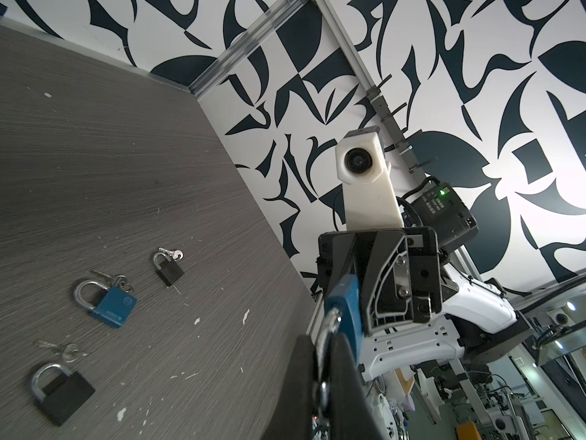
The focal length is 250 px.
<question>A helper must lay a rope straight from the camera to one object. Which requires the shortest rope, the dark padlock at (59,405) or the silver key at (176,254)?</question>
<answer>The dark padlock.</answer>
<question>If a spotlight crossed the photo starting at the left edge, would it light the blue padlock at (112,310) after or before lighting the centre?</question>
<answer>Before.</answer>
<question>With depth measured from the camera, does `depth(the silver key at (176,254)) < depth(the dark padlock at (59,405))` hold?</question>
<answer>No.</answer>
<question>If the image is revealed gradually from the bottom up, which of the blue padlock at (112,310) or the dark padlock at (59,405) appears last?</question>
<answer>The blue padlock.</answer>
